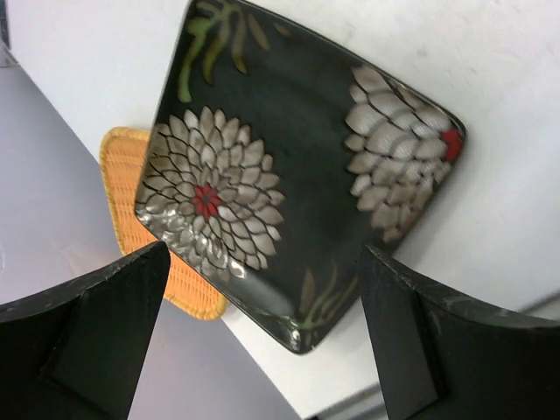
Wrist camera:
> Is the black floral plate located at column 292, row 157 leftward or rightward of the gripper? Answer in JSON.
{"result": "right"}
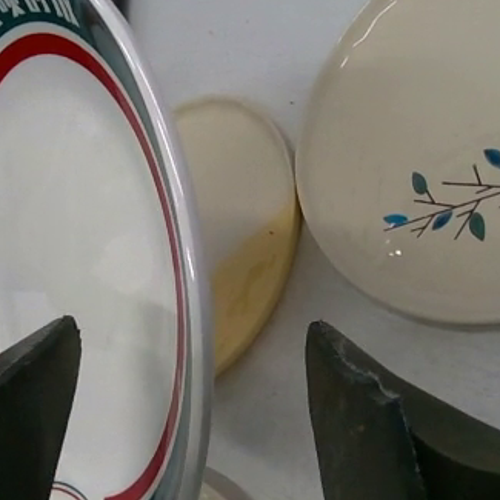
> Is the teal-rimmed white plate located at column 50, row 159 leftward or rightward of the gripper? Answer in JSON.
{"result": "left"}
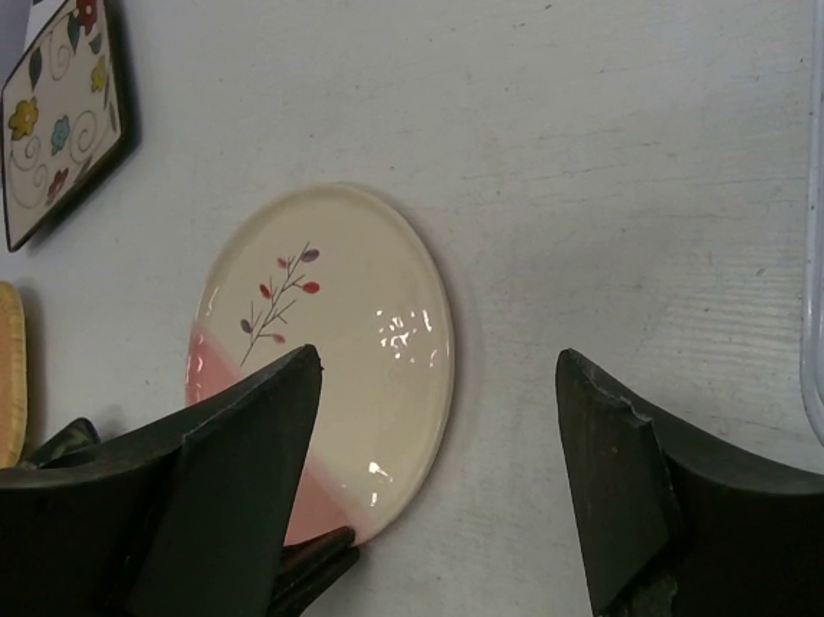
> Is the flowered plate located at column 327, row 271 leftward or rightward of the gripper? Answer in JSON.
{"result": "left"}
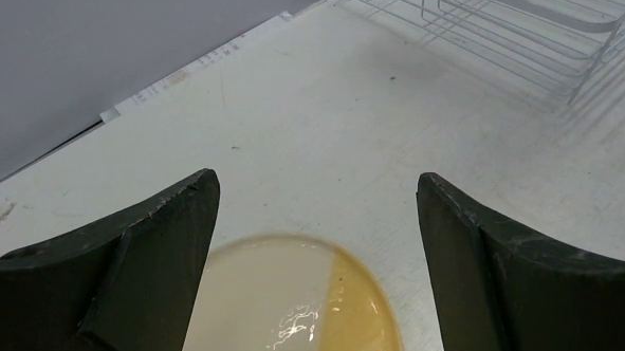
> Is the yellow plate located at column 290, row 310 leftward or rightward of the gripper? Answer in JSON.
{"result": "left"}
